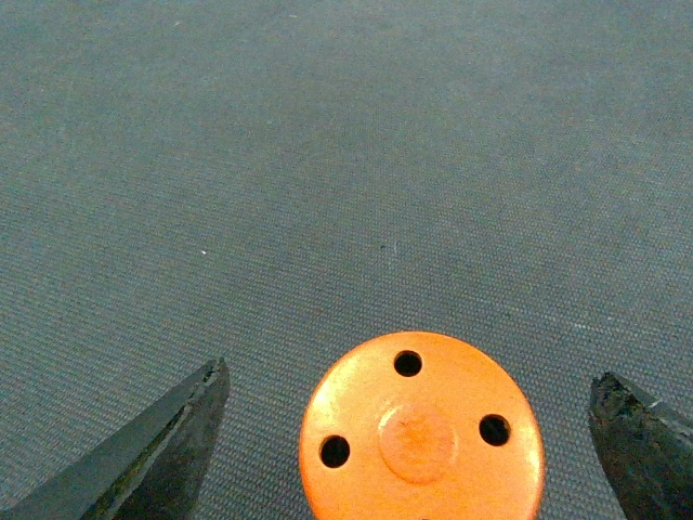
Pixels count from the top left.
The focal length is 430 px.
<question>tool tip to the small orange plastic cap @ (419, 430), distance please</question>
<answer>18mm</answer>
